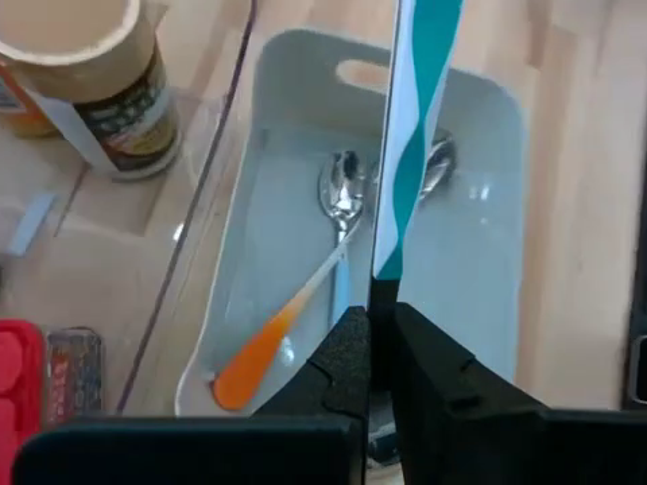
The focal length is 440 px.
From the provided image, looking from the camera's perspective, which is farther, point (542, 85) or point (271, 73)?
point (542, 85)

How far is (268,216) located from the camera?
254 mm

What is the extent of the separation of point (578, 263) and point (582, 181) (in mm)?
61

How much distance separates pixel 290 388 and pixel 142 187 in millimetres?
212

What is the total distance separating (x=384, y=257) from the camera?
96mm

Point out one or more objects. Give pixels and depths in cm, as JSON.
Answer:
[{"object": "teal spoon", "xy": [413, 121], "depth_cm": 8.8}, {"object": "white bin", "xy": [488, 270], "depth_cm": 22.7}]

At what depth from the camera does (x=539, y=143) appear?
0.304 m

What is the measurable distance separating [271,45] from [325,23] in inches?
4.13

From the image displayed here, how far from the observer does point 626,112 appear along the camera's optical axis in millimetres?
326

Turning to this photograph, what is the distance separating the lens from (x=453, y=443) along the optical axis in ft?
0.170

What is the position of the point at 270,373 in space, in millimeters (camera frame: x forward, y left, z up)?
(235, 29, -71)

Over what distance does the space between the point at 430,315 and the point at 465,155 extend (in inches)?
3.82

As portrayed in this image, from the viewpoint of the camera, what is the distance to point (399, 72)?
8.6 centimetres

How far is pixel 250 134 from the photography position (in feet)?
0.709

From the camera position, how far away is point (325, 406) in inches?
2.37

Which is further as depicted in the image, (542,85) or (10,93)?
(542,85)

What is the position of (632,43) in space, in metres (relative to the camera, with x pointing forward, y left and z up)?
(0.339, -0.245, 0.157)
